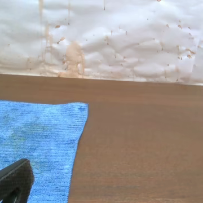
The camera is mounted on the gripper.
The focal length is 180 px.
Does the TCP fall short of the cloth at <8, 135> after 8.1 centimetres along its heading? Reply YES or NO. YES.
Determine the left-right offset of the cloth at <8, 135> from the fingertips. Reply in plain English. 22.1 centimetres left, approximately.
